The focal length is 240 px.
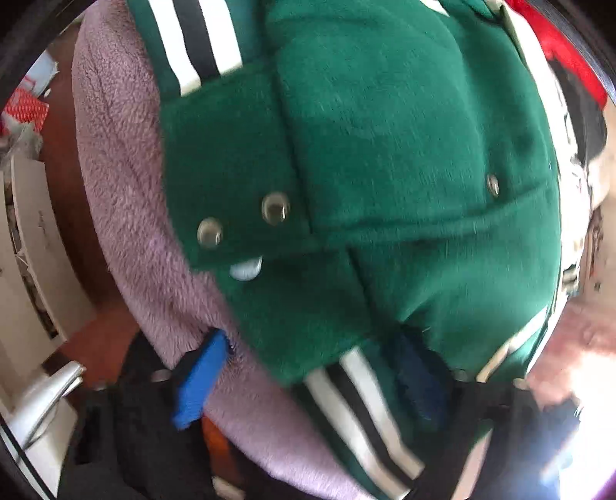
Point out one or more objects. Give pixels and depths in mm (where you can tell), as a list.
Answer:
- brown floor (65,184)
- red garment (566,50)
- lilac fleece blanket (115,173): 86 mm
- green varsity jacket (385,134): 82 mm

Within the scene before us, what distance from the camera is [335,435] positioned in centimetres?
12.7

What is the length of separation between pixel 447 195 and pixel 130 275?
163 mm

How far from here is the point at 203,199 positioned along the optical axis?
3.47 inches

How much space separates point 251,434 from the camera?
0.136 metres

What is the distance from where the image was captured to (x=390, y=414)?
0.429ft

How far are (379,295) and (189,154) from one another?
0.107 meters

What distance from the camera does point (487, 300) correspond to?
128mm

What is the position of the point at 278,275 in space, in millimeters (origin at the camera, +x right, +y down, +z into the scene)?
(-15, 6, 109)

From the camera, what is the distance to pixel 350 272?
0.107m

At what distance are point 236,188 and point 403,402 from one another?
16.0cm

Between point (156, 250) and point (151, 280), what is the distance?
0.017 metres

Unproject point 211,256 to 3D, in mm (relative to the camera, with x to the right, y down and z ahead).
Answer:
(-41, -2, 93)

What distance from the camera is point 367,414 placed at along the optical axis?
0.126 meters

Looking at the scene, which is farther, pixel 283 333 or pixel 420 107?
pixel 283 333

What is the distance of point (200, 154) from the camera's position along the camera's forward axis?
3.30 inches
